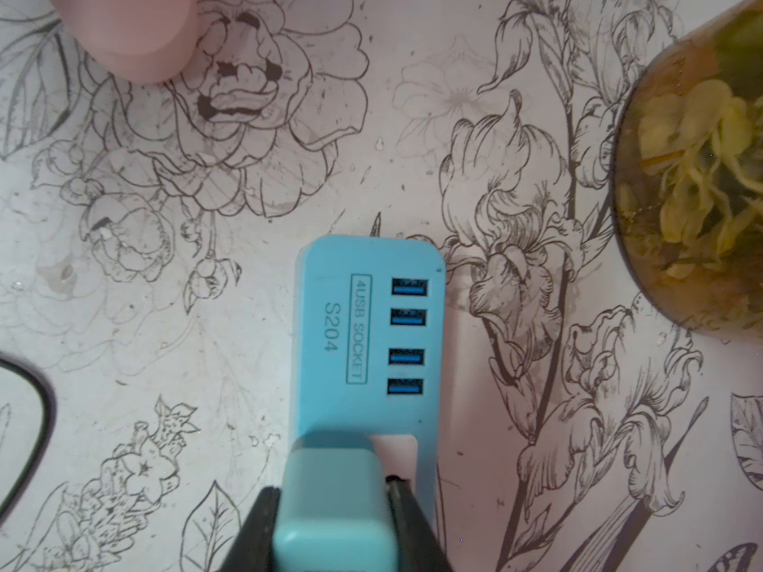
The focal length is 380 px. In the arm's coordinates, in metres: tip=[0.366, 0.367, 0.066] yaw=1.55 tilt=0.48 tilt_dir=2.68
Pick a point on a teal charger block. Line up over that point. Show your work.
Teal charger block: at (333, 545)
Spot straight below the gripper: (335, 510)
Gap right in the picture ≈ -0.005 m
Gap up in the picture ≈ 0.007 m (as if seen from straight overhead; perspective puts the point's pixel below the landing spot)
Picture right, in the arm's axes = (cos(yaw), sin(yaw)) = (cos(1.55), sin(1.55)) = (0.021, 1.000)
Picture up, in the arm's axes = (-sin(yaw), cos(yaw)) = (-1.000, 0.021)
Move = gap right × picture right + gap up × picture up = -0.005 × (0.021, 1.000) + 0.007 × (-1.000, 0.021) = (-0.007, -0.005) m
Goal = tip + move = (0.366, 0.367) + (-0.007, -0.005) = (0.359, 0.362) m
Distance to move = √((-0.007)² + (-0.005)²) = 0.009 m
Lined up to begin with (within 0.02 m)? 0.009 < 0.02, so yes
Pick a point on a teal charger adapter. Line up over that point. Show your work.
Teal charger adapter: at (370, 284)
Spot straight below the gripper: (335, 510)
Gap right in the picture ≈ 0.016 m
Gap up in the picture ≈ 0.052 m
Picture right, in the arm's axes = (cos(yaw), sin(yaw)) = (cos(1.55), sin(1.55)) = (0.021, 1.000)
Picture up, in the arm's axes = (-sin(yaw), cos(yaw)) = (-1.000, 0.021)
Move = gap right × picture right + gap up × picture up = 0.016 × (0.021, 1.000) + 0.052 × (-1.000, 0.021) = (-0.052, 0.017) m
Goal = tip + move = (0.366, 0.367) + (-0.052, 0.017) = (0.314, 0.384) m
Distance to move = √((-0.052)² + 0.017²) = 0.055 m
Lined up to begin with (within 0.02 m)? 0.055 ≥ 0.02, so no
